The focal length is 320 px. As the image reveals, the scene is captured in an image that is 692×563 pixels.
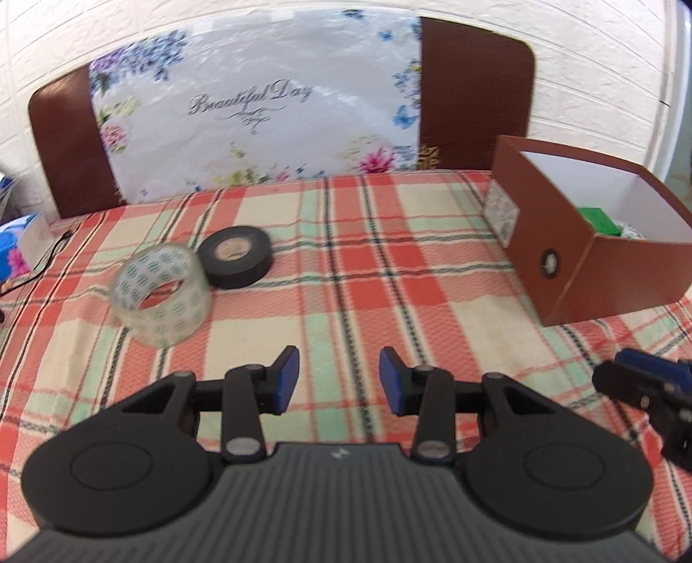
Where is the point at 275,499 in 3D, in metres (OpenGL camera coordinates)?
(-0.011, -0.037, -0.045)

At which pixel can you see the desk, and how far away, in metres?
(346,269), 0.298 metres

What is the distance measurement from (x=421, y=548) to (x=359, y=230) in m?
0.320

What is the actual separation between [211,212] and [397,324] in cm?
26.8

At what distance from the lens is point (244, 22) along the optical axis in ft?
1.000

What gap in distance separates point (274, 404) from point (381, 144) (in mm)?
426

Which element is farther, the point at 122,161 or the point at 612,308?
the point at 122,161

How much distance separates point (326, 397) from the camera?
204 millimetres

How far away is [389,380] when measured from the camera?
0.382ft

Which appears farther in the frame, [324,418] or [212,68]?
[212,68]

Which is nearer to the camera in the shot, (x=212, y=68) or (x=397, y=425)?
(x=397, y=425)

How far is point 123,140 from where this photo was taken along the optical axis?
0.371m

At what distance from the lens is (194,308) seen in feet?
0.787

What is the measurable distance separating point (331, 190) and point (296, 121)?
113 millimetres

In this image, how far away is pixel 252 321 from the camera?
256mm

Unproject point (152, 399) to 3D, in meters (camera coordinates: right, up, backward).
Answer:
(-0.052, -0.034, -0.076)

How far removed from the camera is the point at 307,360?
0.227 m

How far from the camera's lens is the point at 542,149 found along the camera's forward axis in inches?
11.86

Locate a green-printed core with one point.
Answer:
(162, 295)
